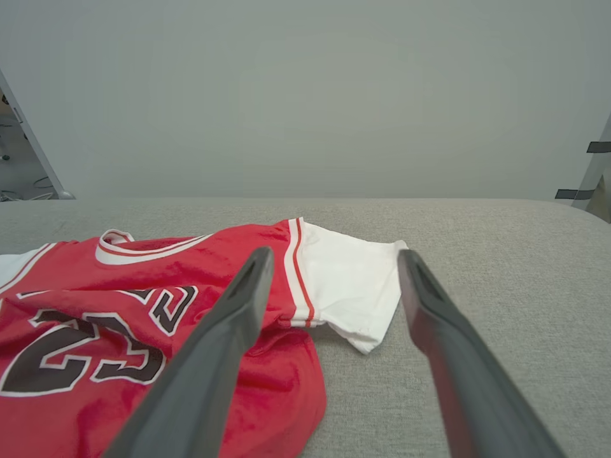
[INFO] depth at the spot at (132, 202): 48.0 cm
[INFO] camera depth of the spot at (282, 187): 68.8 cm
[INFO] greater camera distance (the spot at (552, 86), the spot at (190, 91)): the spot at (190, 91)
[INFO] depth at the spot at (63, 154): 77.1 cm
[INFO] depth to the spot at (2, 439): 16.1 cm
